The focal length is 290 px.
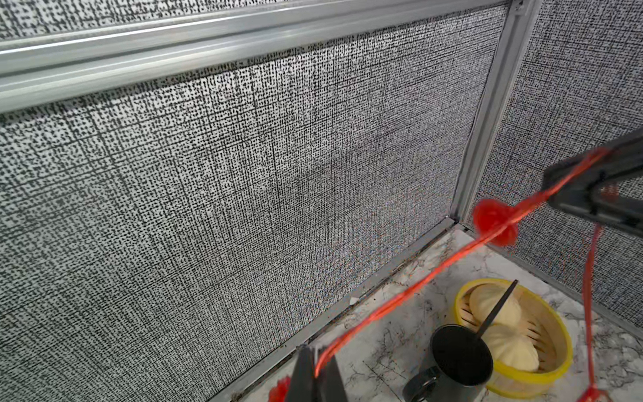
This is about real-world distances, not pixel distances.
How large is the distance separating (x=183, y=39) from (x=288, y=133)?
0.505 ft

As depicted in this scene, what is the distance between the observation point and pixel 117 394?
355 millimetres

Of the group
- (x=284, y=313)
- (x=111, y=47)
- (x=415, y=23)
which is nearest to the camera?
(x=111, y=47)

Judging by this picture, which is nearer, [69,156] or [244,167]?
[69,156]

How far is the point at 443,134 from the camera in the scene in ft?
1.919

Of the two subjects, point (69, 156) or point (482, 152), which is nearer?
point (69, 156)

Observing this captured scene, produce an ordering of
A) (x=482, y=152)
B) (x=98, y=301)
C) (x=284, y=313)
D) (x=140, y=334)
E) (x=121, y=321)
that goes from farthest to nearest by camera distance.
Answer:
(x=482, y=152) → (x=284, y=313) → (x=140, y=334) → (x=121, y=321) → (x=98, y=301)

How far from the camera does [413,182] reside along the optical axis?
1.947ft

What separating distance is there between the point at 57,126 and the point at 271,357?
0.437m

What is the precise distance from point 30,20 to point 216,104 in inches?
5.26

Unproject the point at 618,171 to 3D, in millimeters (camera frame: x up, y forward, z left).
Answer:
(11, 120, -117)

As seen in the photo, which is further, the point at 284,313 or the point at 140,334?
the point at 284,313

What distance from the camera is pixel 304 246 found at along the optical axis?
1.540 feet

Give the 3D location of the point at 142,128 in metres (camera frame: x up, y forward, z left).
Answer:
(0.059, 0.245, 0.156)

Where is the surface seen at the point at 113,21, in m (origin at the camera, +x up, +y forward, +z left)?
(0.121, 0.200, 0.149)

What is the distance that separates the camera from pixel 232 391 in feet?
1.526

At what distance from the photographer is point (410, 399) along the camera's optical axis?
1.363 feet

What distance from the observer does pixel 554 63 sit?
1.735 ft

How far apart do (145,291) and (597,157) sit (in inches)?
15.07

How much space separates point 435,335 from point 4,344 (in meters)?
0.484

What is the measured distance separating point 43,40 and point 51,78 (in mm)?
21

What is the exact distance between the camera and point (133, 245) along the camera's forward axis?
0.287 meters

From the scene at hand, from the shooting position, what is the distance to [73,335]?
0.288 m
